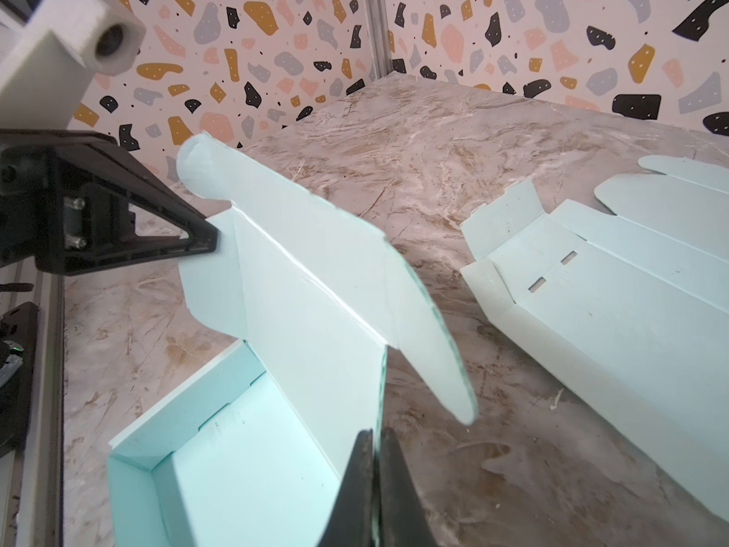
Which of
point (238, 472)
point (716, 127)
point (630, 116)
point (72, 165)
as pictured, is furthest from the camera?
point (630, 116)

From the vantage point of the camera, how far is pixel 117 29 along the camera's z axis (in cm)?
15.3

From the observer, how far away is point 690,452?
168 millimetres

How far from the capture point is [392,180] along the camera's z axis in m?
0.418

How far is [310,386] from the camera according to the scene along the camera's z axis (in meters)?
0.172

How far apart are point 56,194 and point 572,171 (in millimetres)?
453

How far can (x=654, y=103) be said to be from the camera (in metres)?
0.394

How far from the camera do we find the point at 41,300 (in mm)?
397

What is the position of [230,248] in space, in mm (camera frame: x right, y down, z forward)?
(-85, -15, 199)

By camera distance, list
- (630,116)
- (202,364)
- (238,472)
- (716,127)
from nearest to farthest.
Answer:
(238,472) < (202,364) < (716,127) < (630,116)

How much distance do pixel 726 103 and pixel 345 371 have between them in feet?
1.760

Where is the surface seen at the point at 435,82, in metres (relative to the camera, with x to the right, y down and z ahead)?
(0.148, -0.367, 0.619)

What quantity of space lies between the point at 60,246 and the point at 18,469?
0.218 metres

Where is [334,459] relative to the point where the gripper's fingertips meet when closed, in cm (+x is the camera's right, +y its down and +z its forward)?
(-2.0, 4.9, 8.0)

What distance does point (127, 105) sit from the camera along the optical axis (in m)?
0.528

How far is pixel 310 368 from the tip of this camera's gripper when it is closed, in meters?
0.077

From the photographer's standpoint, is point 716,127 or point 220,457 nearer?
point 220,457

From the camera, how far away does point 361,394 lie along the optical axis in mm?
129

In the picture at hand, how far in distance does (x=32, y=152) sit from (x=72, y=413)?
0.242 m

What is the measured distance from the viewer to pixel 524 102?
0.487 metres

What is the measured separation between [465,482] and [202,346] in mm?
251

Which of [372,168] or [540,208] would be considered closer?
[540,208]

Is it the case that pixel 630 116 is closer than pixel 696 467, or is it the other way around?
pixel 696 467

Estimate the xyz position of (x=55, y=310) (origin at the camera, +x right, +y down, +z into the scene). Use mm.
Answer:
(-369, 41, 383)

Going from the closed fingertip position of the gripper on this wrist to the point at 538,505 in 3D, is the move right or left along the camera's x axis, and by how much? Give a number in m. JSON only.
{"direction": "right", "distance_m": 0.097}

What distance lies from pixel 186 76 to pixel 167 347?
1.579 feet

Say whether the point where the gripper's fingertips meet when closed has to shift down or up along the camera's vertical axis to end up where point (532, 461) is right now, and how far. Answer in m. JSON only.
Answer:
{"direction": "down", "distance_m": 0.059}
